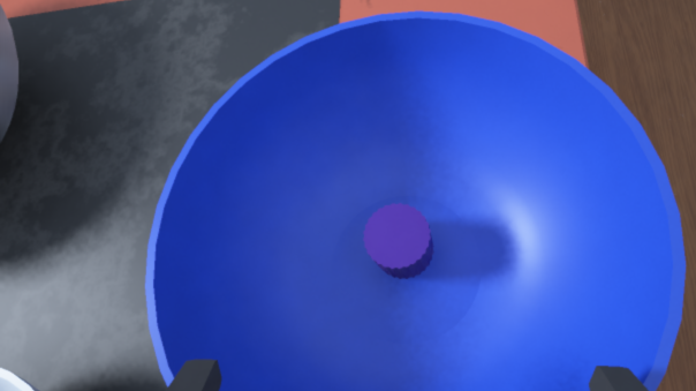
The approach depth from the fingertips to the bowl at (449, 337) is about 2.1 in.
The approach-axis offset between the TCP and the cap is 2.6 in.
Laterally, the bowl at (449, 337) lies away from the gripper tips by 0.9 in right.
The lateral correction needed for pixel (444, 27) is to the right.
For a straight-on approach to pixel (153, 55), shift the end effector 5.6 in left and 1.7 in up.
